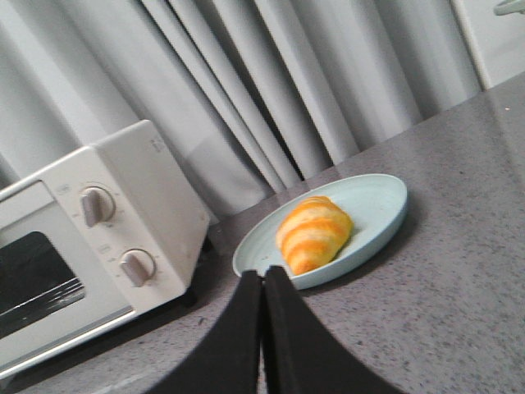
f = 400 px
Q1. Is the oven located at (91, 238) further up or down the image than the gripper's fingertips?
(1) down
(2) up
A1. (2)

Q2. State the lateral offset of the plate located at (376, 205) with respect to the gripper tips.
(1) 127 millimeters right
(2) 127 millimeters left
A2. (1)

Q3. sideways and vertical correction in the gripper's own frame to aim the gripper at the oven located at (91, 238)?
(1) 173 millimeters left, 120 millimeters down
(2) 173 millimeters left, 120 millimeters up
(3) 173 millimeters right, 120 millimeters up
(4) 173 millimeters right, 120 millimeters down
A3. (1)

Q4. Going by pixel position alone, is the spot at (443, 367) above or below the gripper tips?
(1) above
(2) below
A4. (2)

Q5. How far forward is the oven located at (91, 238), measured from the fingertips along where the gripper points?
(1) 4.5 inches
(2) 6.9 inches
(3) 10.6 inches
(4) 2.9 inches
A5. (3)

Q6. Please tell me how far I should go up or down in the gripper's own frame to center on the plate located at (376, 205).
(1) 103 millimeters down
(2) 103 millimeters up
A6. (1)

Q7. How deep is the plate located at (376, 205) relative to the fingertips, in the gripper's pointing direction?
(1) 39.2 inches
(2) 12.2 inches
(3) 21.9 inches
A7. (2)

